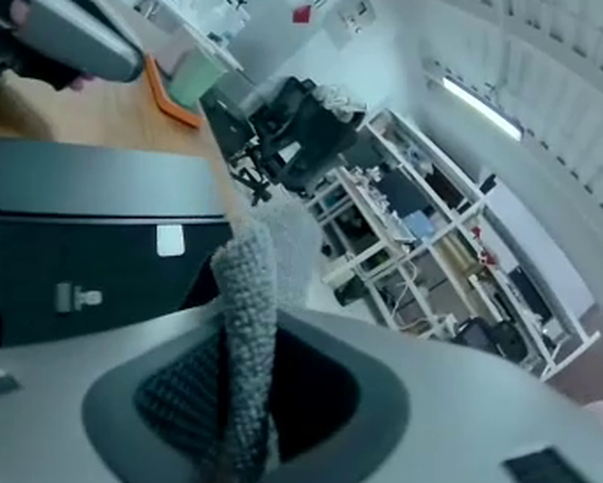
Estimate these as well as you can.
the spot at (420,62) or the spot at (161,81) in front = the spot at (161,81)
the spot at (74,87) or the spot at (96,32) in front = the spot at (96,32)
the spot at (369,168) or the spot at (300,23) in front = the spot at (300,23)
